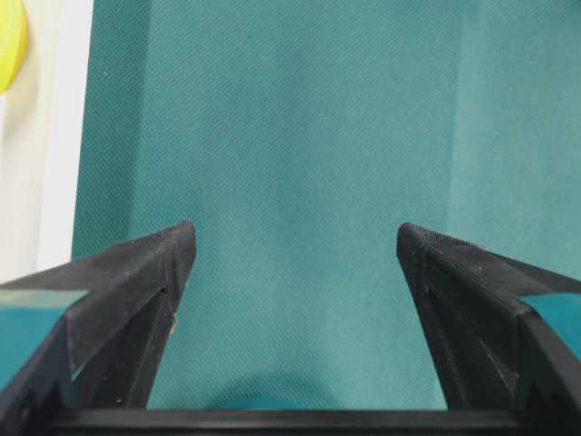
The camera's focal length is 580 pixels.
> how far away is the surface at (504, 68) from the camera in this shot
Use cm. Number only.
24.5
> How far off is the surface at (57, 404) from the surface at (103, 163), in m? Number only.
0.148
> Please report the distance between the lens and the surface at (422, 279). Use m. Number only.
0.143
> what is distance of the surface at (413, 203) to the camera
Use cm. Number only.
24.0
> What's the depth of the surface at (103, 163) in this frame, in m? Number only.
0.229
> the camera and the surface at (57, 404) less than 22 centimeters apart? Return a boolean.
true
